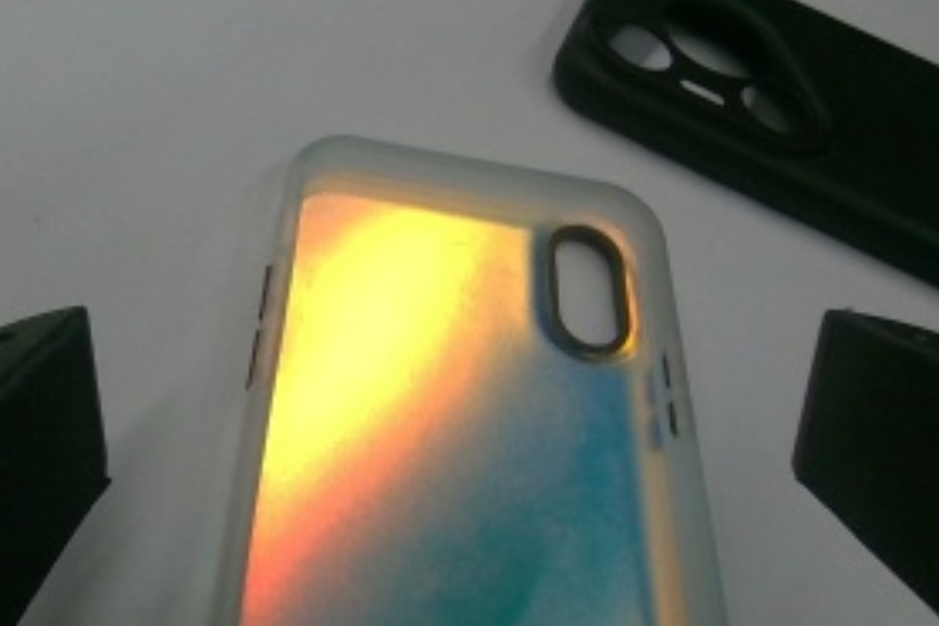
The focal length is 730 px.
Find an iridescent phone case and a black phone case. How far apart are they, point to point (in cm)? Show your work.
Iridescent phone case: pixel (472, 567), depth ≈ 11.2 cm
Black phone case: pixel (863, 139), depth ≈ 17.2 cm
Gap in the image plane ≈ 13.1 cm
Depth gap = 17.2 - 11.2 = 6.0 cm
Distance = sqrt(gap in the image plane^2 + depth gap^2) = sqrt(13.1^2 + 6.0^2) = 14.4 cm
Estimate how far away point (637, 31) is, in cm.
17.8
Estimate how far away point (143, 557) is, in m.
0.104
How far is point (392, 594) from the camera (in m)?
0.108
